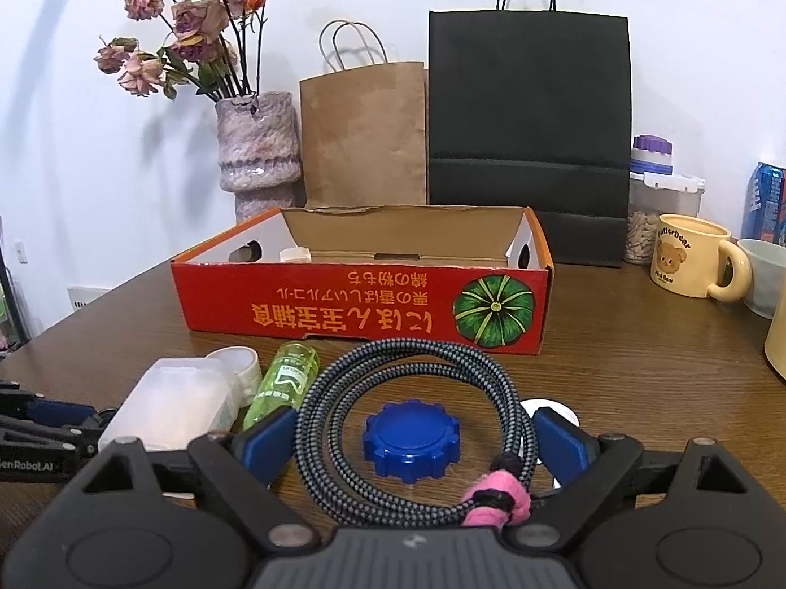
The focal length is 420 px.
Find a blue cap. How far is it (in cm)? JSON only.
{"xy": [410, 442], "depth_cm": 21.0}
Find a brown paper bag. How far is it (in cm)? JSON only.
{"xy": [363, 118], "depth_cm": 55.1}
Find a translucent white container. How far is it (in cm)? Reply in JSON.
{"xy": [181, 400], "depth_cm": 21.1}
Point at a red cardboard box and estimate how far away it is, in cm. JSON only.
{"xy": [444, 273], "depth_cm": 29.4}
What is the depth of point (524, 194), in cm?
49.5
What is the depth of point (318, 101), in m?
0.572
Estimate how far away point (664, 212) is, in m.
0.459
